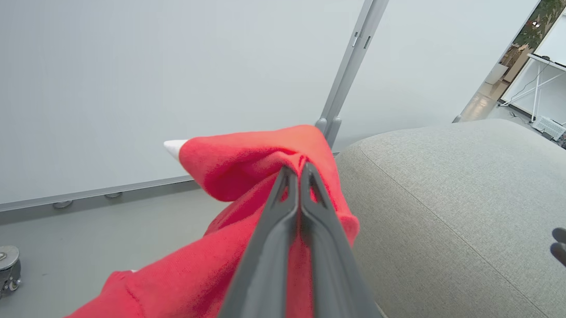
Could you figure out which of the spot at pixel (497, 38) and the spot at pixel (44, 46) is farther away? the spot at pixel (497, 38)
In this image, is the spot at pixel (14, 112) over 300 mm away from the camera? yes
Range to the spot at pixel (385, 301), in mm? 450 mm
